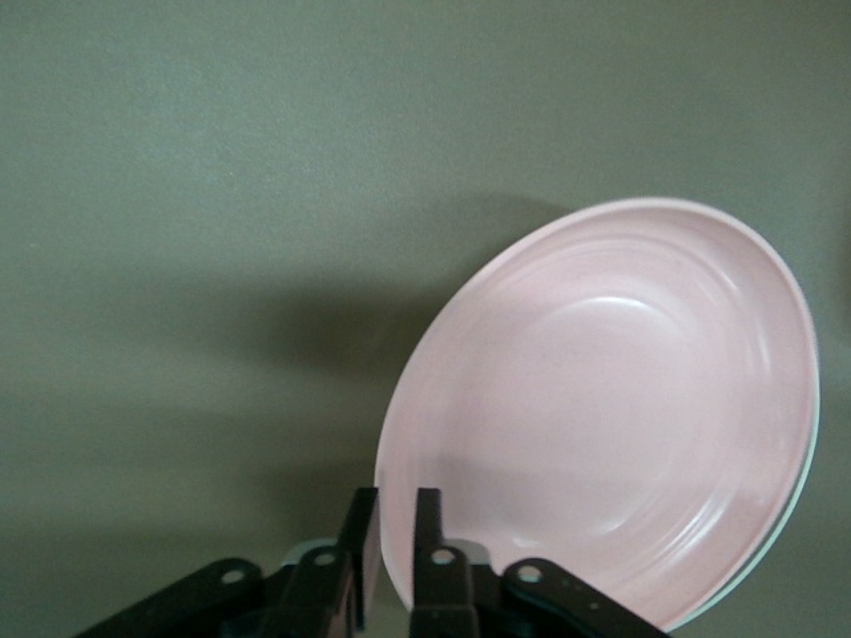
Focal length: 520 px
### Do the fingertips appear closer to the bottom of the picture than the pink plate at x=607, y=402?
Yes.

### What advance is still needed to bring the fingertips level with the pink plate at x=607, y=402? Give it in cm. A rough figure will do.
Estimated 4cm.

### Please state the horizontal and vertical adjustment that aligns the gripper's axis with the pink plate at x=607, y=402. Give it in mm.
It's 79mm to the right and 29mm up in the gripper's frame.

